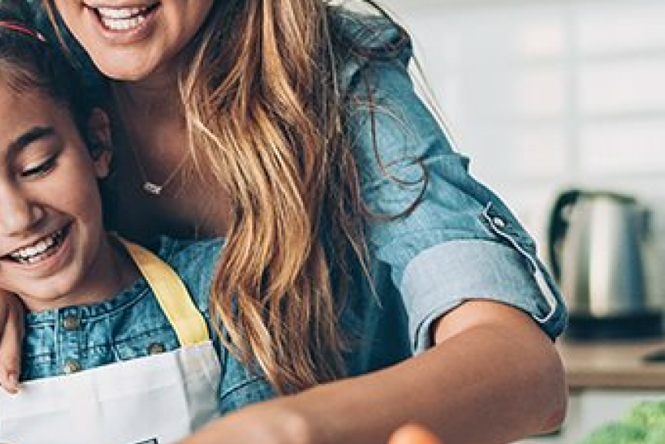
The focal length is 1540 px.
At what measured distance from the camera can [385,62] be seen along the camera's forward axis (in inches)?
61.5

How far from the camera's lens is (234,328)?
1.52 metres

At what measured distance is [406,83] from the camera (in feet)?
5.12

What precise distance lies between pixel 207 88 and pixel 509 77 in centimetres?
198

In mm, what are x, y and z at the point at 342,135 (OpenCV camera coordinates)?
(10, -86, 1536)

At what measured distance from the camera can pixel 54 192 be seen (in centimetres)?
151

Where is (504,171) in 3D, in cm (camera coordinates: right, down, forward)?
(39, -11, 348)

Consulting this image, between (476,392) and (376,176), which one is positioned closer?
(476,392)

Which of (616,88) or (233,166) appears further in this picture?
(616,88)

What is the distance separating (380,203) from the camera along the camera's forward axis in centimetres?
150

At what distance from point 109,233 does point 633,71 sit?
6.30 feet

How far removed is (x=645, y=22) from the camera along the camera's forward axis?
3321 millimetres

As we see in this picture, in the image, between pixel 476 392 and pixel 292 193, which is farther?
pixel 292 193

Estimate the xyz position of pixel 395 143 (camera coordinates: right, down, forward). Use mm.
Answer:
(61, -76, 1504)

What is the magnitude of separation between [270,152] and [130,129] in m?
0.23

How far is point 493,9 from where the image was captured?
11.4 ft

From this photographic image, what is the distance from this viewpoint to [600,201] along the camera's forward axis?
312 centimetres

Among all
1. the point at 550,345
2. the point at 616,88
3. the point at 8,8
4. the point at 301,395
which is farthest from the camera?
the point at 616,88

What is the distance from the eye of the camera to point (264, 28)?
1.54 meters

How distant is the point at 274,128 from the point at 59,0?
0.25m

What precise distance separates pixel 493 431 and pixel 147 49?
1.68 feet

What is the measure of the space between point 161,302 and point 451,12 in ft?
6.69

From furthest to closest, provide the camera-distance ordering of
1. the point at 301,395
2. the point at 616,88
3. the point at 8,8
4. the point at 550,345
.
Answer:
the point at 616,88 > the point at 8,8 > the point at 550,345 > the point at 301,395
